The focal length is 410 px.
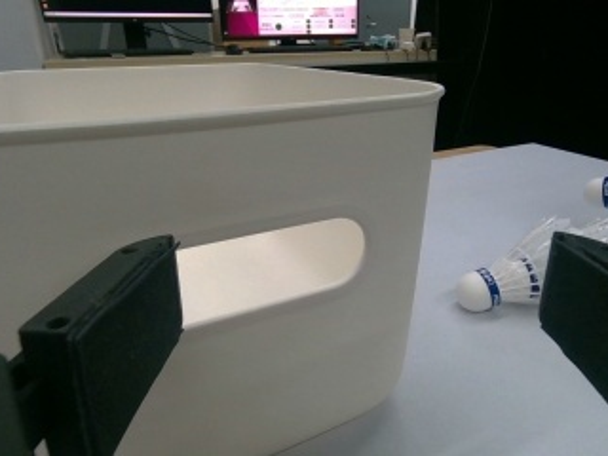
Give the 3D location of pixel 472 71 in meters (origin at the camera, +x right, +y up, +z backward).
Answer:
(0.580, 0.540, -1.397)

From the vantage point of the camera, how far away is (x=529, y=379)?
21.3cm

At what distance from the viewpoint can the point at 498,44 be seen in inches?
50.50

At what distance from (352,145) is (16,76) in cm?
26.6

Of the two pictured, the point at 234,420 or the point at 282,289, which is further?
the point at 282,289

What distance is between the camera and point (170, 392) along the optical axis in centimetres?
13.4

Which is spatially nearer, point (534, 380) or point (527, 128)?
point (534, 380)

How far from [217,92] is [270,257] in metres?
0.144

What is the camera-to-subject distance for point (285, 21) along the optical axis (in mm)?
1726

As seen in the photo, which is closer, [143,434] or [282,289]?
[143,434]

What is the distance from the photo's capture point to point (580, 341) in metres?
0.083

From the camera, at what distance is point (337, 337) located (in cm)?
16.0

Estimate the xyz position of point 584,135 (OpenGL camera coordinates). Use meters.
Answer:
(0.754, 0.248, -1.076)

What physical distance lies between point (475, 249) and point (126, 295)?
0.329 metres

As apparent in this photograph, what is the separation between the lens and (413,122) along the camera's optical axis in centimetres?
13.8

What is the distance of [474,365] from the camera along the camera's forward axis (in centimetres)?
22.4

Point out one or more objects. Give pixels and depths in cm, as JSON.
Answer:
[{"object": "white bin", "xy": [202, 160], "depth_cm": 11.0}]

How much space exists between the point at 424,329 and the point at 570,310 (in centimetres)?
17.6
